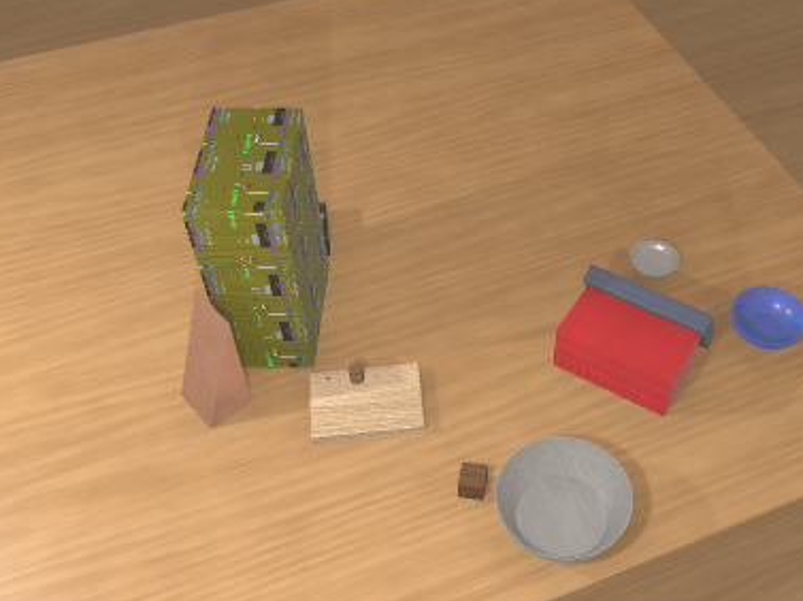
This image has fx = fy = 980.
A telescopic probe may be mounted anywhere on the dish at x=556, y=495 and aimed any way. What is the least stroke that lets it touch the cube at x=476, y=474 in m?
0.017
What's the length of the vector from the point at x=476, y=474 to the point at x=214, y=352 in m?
0.286
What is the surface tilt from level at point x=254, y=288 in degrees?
90
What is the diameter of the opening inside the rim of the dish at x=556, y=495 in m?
0.127
